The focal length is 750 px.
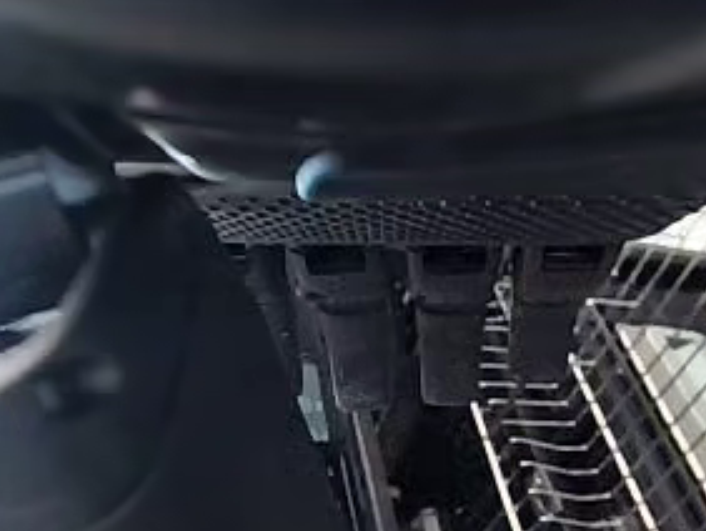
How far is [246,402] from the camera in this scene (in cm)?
6.6

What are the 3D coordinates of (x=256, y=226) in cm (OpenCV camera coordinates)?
(-1.2, -0.5, 9.9)

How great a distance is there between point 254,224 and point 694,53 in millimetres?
59

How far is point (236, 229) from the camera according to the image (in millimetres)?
97

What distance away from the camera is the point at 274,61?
5.4 centimetres

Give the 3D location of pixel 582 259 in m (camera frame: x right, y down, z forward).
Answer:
(0.041, -0.001, 0.131)

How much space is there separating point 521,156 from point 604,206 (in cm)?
3.2

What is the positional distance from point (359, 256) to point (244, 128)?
0.238 ft

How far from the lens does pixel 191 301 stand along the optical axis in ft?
0.207

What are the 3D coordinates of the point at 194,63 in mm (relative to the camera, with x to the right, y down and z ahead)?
(-11, -14, 54)

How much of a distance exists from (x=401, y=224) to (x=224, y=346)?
41mm

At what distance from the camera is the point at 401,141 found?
62 millimetres

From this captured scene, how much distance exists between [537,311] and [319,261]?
5.2cm

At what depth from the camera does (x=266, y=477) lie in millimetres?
66

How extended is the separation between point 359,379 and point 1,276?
0.111 m

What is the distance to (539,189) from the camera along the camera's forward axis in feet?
0.234

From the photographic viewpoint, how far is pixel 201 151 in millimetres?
63

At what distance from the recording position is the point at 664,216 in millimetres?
100
